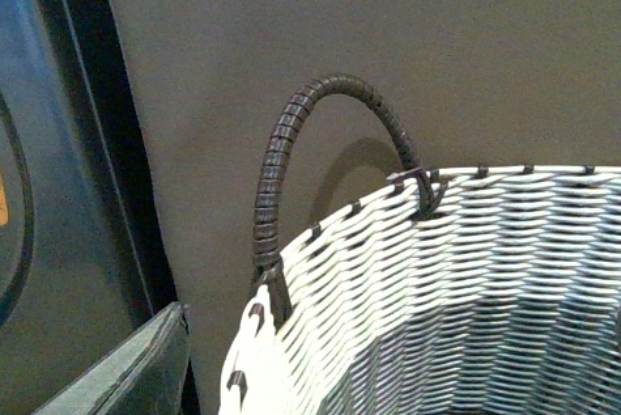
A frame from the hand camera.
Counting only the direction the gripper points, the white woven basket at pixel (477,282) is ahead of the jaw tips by 235mm.
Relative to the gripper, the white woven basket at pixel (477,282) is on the right.
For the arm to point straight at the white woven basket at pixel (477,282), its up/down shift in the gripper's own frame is 186mm down.
